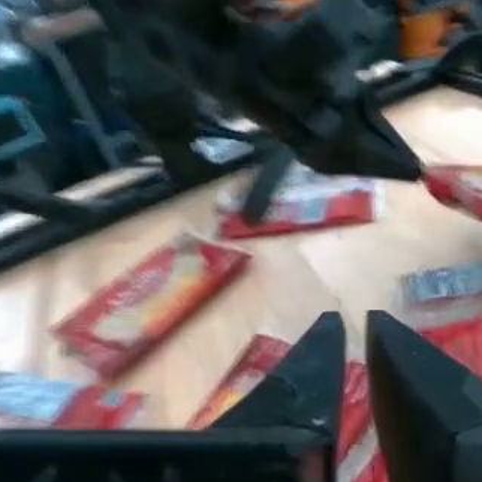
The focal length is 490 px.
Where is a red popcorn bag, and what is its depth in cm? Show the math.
Pixel: (130, 316)
Opposite edges: (80, 358), (216, 244)
Span in pixels = √((216 - 80)² + (358 - 244)²) = 177 px
Actual span ≈ 14.8 cm
Depth = focal length · actual span / span in pixels = 490 · 14.8 / 177 = 41.0 cm
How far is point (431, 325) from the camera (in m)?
0.30
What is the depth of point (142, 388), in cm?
33.8
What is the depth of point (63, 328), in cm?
39.2
